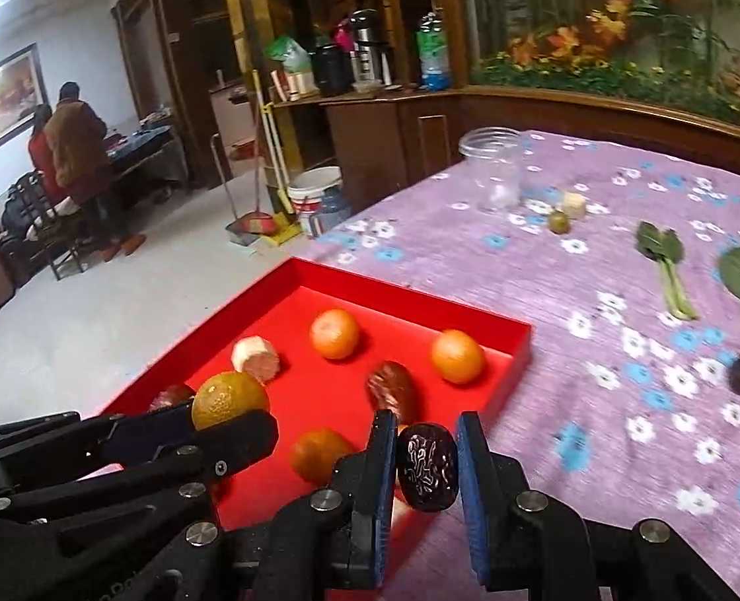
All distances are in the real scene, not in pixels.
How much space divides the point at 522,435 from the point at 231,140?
4.628m

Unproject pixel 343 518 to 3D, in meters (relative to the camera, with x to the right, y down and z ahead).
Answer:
(-0.006, 0.043, 0.072)

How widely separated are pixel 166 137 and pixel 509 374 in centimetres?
392.6

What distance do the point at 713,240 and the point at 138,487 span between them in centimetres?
51.2

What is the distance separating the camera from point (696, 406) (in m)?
0.191

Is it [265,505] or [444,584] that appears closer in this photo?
[444,584]

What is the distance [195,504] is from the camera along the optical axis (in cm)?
7.8

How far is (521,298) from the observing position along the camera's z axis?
310 mm

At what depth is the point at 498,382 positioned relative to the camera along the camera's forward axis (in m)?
0.211

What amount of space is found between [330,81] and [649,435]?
1755mm

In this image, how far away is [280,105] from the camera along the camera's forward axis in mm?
1839

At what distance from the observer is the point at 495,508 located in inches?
2.69

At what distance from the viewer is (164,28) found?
2.628 metres

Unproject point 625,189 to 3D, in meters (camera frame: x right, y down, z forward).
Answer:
(0.328, -0.150, 0.439)

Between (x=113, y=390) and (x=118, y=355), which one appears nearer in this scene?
(x=113, y=390)

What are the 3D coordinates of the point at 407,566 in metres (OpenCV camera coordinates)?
(0.015, 0.131, 0.168)

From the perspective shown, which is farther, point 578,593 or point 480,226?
point 480,226

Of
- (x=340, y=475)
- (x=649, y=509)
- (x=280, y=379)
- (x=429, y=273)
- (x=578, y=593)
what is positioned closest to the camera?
(x=578, y=593)

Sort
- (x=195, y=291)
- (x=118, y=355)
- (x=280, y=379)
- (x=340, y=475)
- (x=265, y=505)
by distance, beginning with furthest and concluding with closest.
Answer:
(x=195, y=291)
(x=118, y=355)
(x=280, y=379)
(x=265, y=505)
(x=340, y=475)

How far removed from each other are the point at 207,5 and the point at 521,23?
424.0 cm

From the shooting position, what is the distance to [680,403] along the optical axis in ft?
0.651

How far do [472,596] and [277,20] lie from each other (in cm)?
227.6

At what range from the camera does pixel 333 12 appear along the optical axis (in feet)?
5.803
